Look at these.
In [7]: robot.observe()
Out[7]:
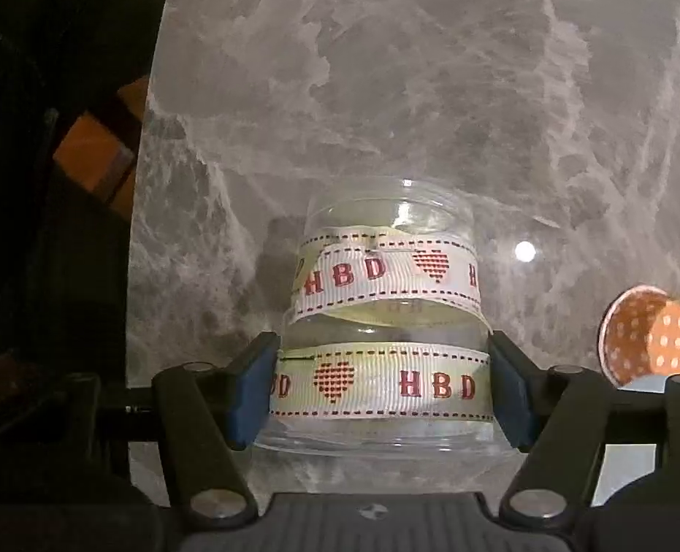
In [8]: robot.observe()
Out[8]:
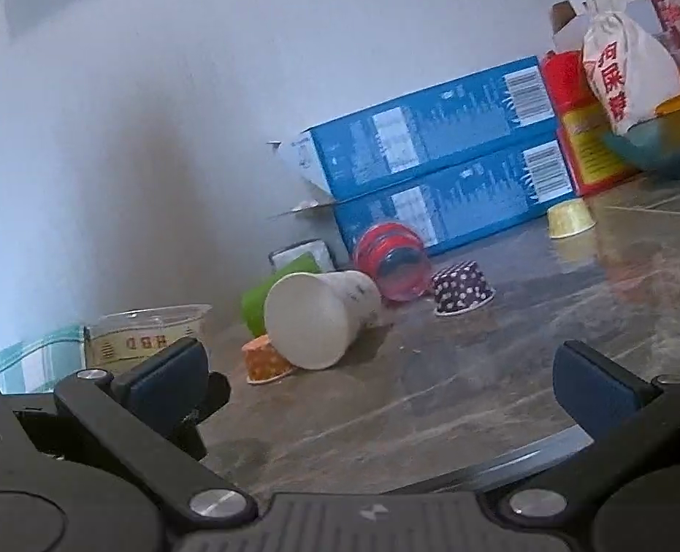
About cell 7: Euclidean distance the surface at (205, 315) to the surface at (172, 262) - 23 mm
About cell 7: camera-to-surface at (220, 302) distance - 197 mm
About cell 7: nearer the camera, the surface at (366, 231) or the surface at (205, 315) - the surface at (366, 231)
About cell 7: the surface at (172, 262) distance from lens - 195 mm
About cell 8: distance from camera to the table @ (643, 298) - 267 mm
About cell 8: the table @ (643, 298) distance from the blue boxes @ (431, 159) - 420 mm
